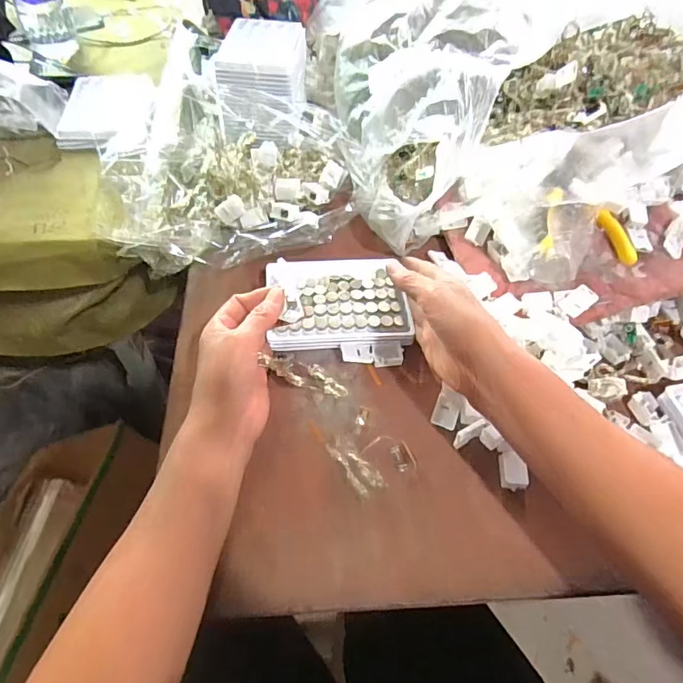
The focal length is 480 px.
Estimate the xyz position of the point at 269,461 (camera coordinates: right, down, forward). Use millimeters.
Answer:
(-56, 92, 372)

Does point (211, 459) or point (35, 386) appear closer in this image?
point (211, 459)

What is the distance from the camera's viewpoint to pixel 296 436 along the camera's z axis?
38.7 centimetres

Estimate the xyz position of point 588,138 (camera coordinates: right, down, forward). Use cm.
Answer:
(25.8, -21.2, 50.7)

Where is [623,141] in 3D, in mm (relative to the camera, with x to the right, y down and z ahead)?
(296, -210, 510)

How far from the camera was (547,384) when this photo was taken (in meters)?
0.302

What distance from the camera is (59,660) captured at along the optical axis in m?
0.234

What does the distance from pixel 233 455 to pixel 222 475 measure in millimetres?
15

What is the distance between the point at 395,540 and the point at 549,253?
0.287 meters

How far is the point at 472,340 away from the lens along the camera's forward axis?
317 millimetres

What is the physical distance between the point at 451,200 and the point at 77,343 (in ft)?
1.552

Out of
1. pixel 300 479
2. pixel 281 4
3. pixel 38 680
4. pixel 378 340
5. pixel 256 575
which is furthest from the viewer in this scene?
pixel 281 4

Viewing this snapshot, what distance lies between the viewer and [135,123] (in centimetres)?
56.0

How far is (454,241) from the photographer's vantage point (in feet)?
1.663

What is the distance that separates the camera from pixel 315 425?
0.392 metres

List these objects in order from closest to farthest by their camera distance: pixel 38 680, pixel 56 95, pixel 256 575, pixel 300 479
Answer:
pixel 38 680, pixel 256 575, pixel 300 479, pixel 56 95

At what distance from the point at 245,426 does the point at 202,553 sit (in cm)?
8.2

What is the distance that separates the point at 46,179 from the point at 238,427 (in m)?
0.379

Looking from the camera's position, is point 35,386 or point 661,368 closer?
point 661,368

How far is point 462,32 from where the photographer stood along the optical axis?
1.712ft

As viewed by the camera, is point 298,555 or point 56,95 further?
point 56,95

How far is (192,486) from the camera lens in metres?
0.295

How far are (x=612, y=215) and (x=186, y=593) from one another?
481 millimetres
